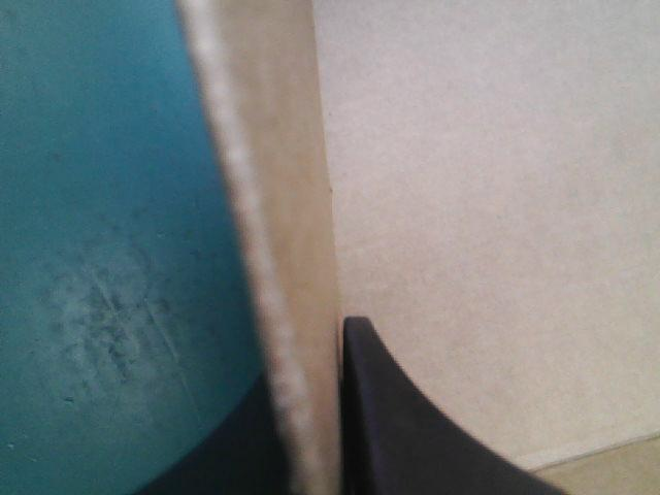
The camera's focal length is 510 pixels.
Distance of the surface at (427, 415) from the lens?
1: 77 millimetres
2: 150 millimetres
3: 293 millimetres
4: 39 millimetres
1

Report the point-to-point distance between the surface at (427, 415) and the surface at (144, 250).
1: 65 millimetres
2: 149 millimetres
3: 99 millimetres
4: 226 millimetres
2

For this image, determine the depth of the surface at (144, 250).
1: 287 millimetres
2: 417 millimetres
3: 606 millimetres
4: 198 millimetres
4

camera to the surface at (568, 139) distance pls
1: 49 millimetres
2: 182 millimetres
3: 95 millimetres
2

Estimate depth: the surface at (476, 161).
1: 181 millimetres
2: 390 millimetres
1

Between the surface at (45, 91) and the surface at (562, 56), what's the distance?
1: 42 millimetres
2: 187 millimetres
3: 395 millimetres
4: 89 millimetres
2

Give me the depth of the surface at (88, 359).
1: 206 millimetres
2: 363 millimetres
1

